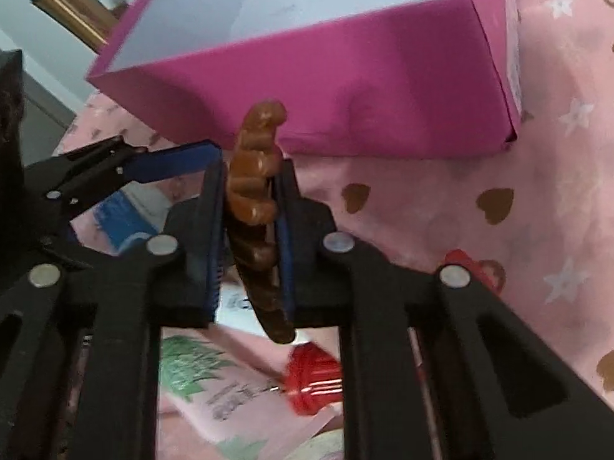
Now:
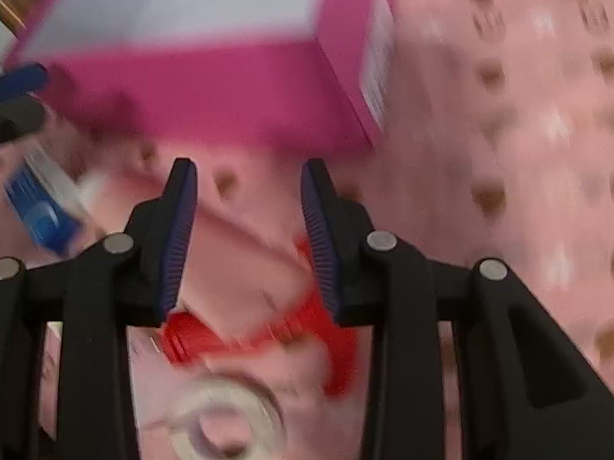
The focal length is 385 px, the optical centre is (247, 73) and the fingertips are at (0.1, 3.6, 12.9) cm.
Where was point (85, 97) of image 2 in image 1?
[183, 106]
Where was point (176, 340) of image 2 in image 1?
[308, 386]
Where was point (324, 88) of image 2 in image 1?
[473, 63]
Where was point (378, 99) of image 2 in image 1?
[517, 84]
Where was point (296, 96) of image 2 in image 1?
[435, 78]
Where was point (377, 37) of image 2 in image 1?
[509, 14]
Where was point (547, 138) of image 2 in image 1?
out of view
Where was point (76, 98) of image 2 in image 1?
[173, 109]
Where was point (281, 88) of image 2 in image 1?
[423, 69]
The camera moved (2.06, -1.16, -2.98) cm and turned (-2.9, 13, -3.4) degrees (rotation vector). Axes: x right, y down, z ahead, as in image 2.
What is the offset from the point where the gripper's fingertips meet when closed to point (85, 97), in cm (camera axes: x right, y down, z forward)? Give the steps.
Same point in image 1: (183, 106)
Lens distortion: small
With the camera's turn undone = (183, 106) rotated by (2.9, -13, 3.4) degrees = (87, 81)
Parallax in y = 81 − 97 = -16 px
Pixels from centre = 81 − 73 = 8 px
Depth = (focal length × move down − pixels from centre × move ahead) ÷ parallax = (385 × (-1.16) − 8 × (-2.98)) ÷ (-16) = (-446.6 − (-23.84)) ÷ (-16) = -422.76 ÷ (-16) = 26.4 cm
Right of the camera ≈ -11.9 cm
Down from the camera ≈ 1.7 cm
Offset = (right, down, depth) − fingertips = (-11.9, 1.7, 26.4) − (0.1, 3.6, 12.9) = (-12.0, -1.9, 13.5) cm
Between the fingers? no
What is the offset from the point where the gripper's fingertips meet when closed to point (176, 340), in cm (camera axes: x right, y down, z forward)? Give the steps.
Same point in image 1: (308, 386)
Lens distortion: too large to triangulate
Depth by eye ≈ 15.3 cm
Right of the camera ≈ -3.5 cm
Down from the camera ≈ 13.1 cm
Offset = (right, down, depth) − fingertips = (-3.5, 13.1, 15.3) − (0.1, 3.6, 12.9) = (-3.6, 9.5, 2.4) cm
Between the fingers? no
